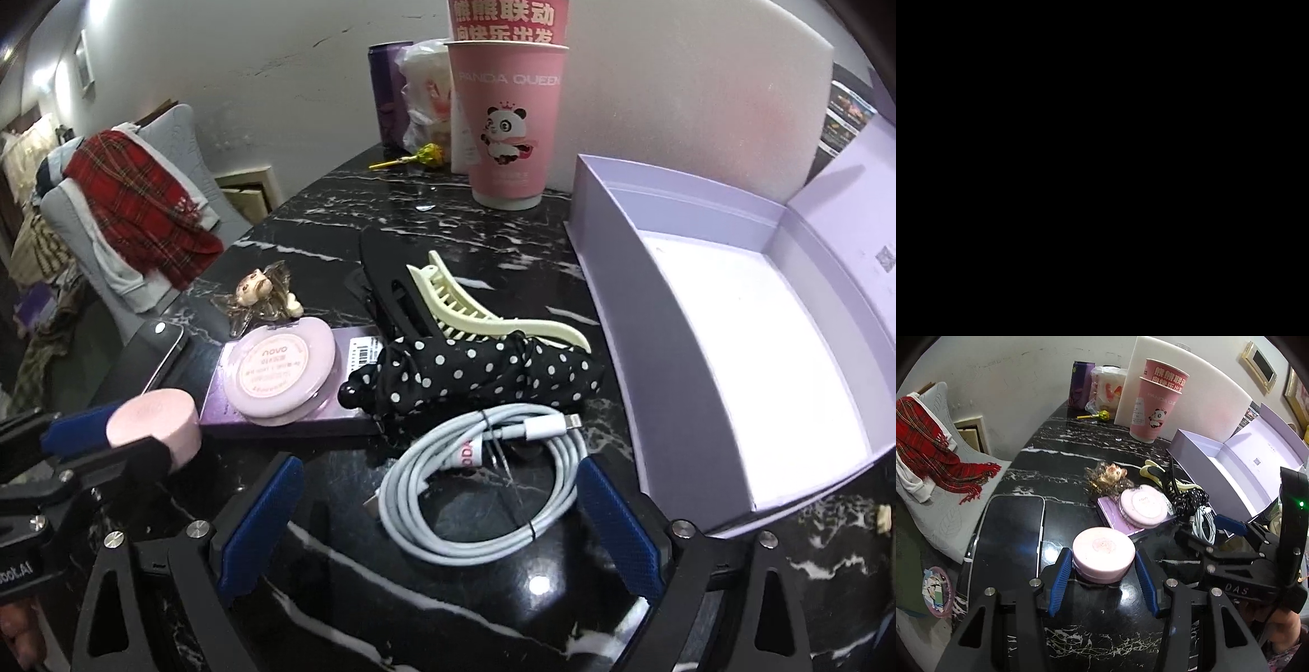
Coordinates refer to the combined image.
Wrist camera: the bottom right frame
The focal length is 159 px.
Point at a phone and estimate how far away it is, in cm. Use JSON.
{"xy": [1012, 535], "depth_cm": 13.4}
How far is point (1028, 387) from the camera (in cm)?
41.9
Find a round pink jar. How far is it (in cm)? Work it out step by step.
Position in the image: (1104, 553)
Edges: (1072, 555), (1134, 555)
Apparent size = 1134 - 1072 = 62 px
True size ≈ 4.4 cm
Depth = focal length × true size / apparent size = 159 × 4.4 / 62 = 11.3 cm
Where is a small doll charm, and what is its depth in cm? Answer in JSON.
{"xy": [1110, 476], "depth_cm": 16.4}
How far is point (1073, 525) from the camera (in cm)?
16.3
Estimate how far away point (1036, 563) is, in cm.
12.4
